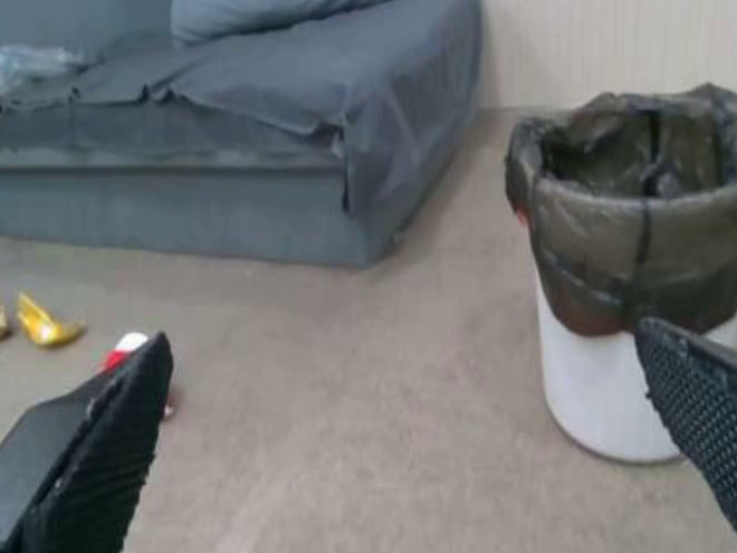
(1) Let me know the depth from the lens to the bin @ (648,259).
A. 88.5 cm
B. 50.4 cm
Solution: B.
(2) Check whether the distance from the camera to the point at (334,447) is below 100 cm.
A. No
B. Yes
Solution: B.
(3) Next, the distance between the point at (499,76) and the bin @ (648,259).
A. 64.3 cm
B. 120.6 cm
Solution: B.
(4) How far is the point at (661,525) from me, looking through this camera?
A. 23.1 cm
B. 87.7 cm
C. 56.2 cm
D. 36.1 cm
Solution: C.
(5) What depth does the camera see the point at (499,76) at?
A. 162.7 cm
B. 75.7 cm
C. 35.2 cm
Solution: A.
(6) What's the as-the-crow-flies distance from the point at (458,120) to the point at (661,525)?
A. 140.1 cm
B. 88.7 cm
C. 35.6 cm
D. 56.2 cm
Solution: B.
